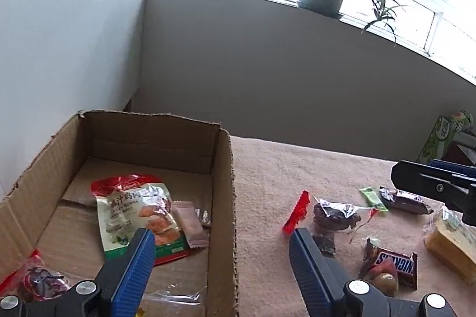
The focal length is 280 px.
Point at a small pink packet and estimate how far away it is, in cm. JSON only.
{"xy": [192, 227], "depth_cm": 24.2}
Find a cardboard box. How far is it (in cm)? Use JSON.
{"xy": [228, 204], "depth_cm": 21.3}
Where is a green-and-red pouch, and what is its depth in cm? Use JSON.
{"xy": [137, 218], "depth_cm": 22.9}
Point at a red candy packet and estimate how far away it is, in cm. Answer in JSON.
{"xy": [34, 277], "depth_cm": 13.9}
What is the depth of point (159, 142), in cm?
30.2
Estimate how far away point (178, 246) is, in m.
0.227
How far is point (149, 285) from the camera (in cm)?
19.6
